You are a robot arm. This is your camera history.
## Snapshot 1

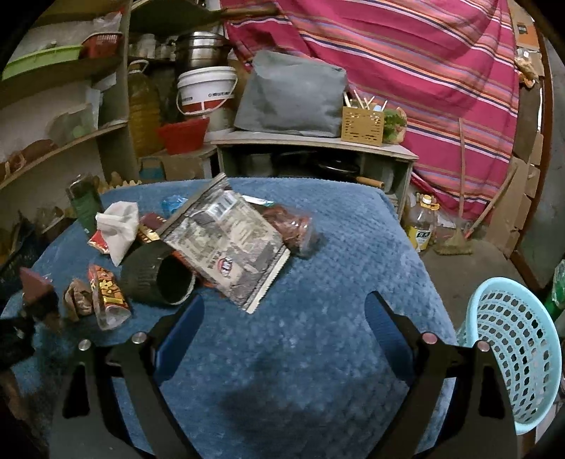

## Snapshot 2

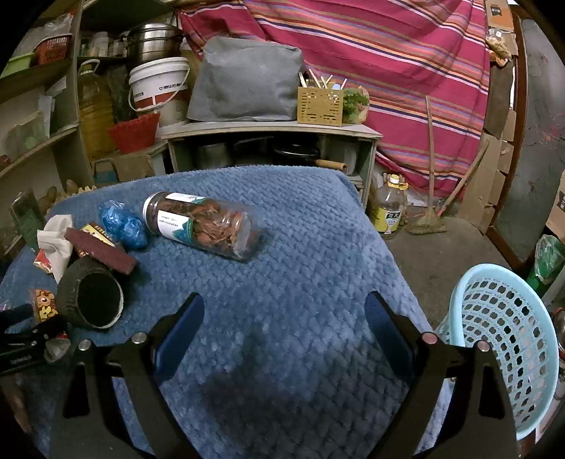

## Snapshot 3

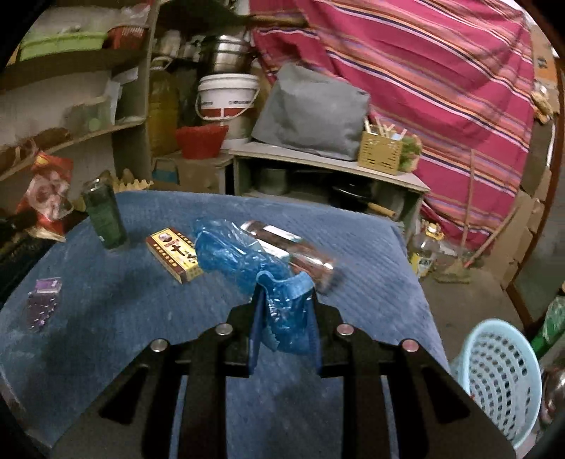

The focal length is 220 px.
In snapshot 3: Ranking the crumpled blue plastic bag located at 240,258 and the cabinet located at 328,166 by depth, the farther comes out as the cabinet.
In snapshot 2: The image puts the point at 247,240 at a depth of twenty-two centimetres.
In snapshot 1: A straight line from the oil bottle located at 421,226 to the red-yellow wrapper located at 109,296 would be one hundred eighteen centimetres long.
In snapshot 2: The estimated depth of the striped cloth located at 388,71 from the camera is seventy-eight centimetres.
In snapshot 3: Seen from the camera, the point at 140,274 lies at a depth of twenty-seven centimetres.
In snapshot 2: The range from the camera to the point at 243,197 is thirty-two centimetres.
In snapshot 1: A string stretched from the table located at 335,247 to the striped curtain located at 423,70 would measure one hundred seventeen centimetres.
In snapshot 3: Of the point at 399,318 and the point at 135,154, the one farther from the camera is the point at 135,154.
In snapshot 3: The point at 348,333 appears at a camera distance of seven centimetres.
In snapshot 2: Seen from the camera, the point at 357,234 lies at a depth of twenty-five centimetres.
